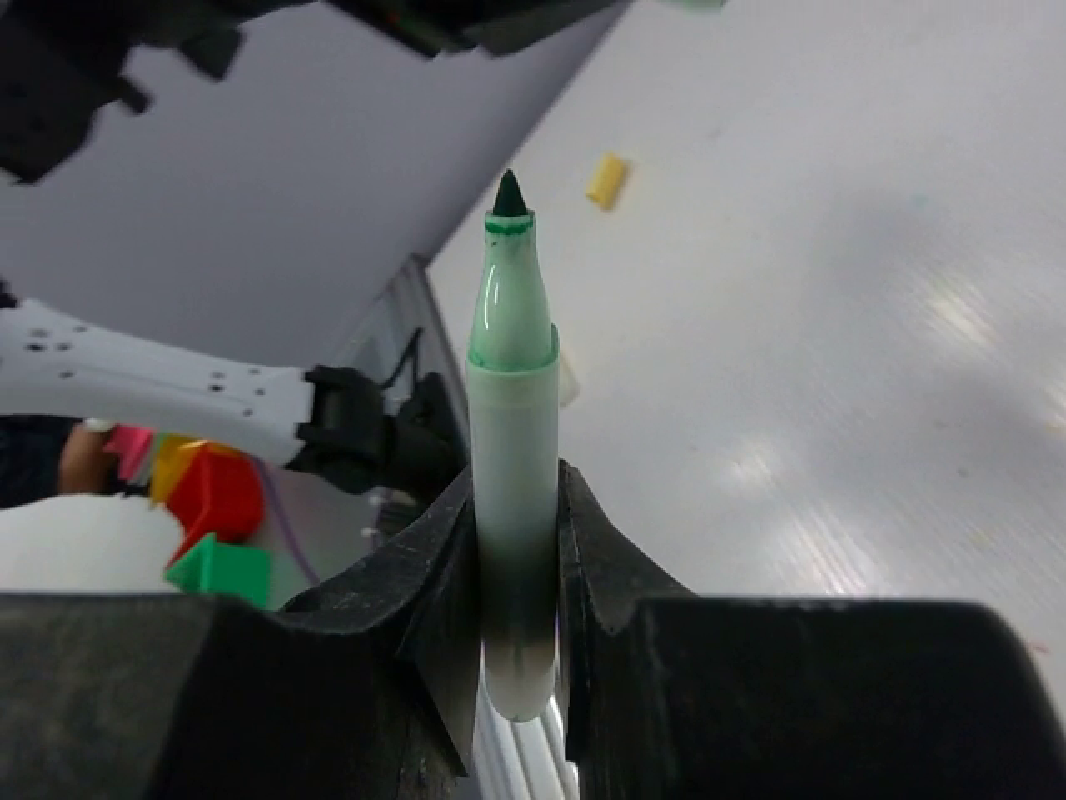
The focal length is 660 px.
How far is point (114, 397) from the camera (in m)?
0.427
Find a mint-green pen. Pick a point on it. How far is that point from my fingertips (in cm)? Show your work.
Where the fingertips would meet: pixel (522, 478), depth ~ 14.9 cm
Mint-green pen: pixel (512, 359), depth ~ 9.7 cm
Ahead = object depth - fingertip depth = 9.7 - 14.9 = -5.2 cm
Right of the fingertips ~ 0.0 cm
Down from the fingertips ~ -2.4 cm
Straight-line distance = sqrt(ahead**2 + right**2 + down**2) = sqrt((-5.2)**2 + 0.0**2 + (-2.4)**2) = 5.7 cm
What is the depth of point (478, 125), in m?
0.703
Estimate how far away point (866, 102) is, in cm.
40.1
